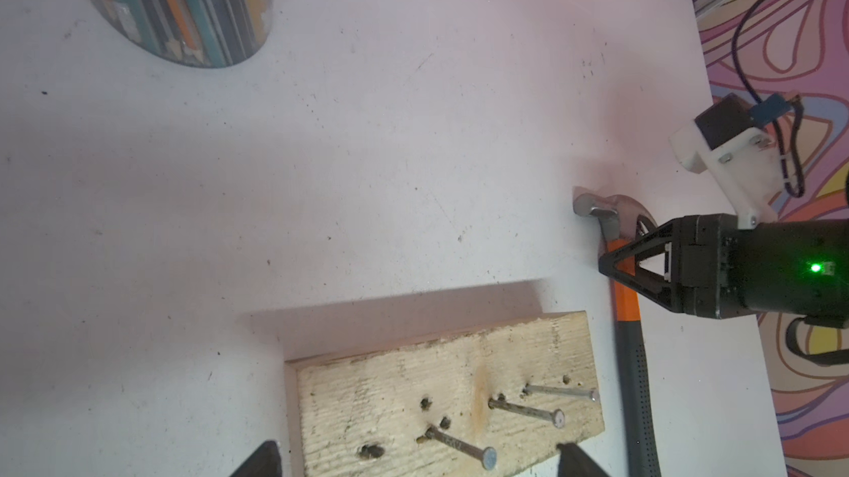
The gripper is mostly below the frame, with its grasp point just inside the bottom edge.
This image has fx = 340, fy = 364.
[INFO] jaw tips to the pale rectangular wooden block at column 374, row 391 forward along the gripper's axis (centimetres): 5.7
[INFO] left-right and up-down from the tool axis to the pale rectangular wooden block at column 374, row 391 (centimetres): left by 1.9; down by 3.3
